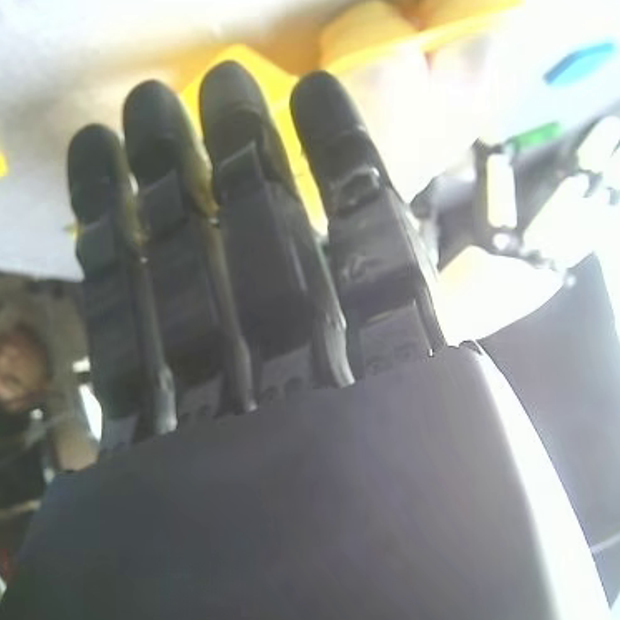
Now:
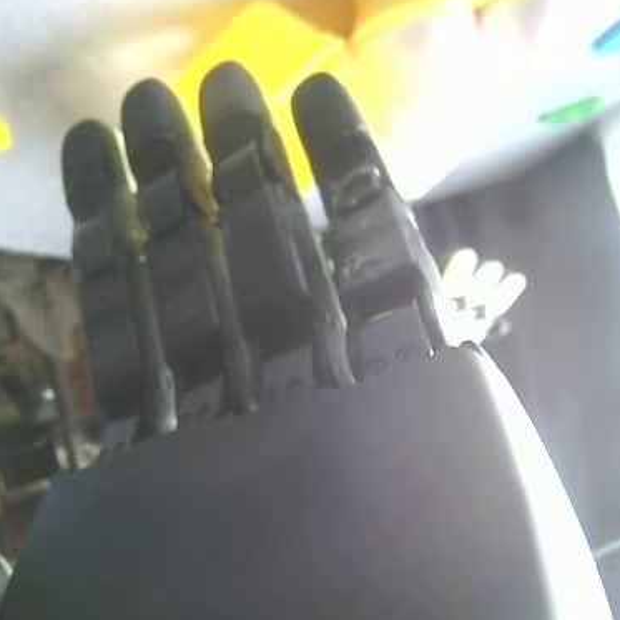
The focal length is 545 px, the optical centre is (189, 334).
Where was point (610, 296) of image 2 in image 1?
[578, 310]
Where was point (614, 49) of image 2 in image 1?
[566, 80]
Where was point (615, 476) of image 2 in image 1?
[589, 483]
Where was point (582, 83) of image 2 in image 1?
[541, 111]
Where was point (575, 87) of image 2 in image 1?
[535, 114]
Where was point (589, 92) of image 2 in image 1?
[546, 119]
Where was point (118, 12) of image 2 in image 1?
[106, 57]
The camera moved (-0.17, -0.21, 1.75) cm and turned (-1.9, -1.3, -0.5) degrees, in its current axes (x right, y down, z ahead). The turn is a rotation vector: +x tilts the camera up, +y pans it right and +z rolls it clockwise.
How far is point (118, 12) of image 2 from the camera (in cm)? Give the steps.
Same point in image 1: (106, 57)
Lens distortion: small
Without the rotation = (106, 57) rotated by (1.9, 1.3, 0.5) degrees = (120, 34)
Disparity in y = 34 - 12 = 22 px
Pixels from centre = 34 - 334 = -300 px
Depth = (focal length * move down - pixels from centre * move ahead) / disparity = (545 * (-0.21) - (-300) * 1.75) / 22 = (-114.45 - (-525)) / 22 = 410.55 / 22 = 18.7 cm
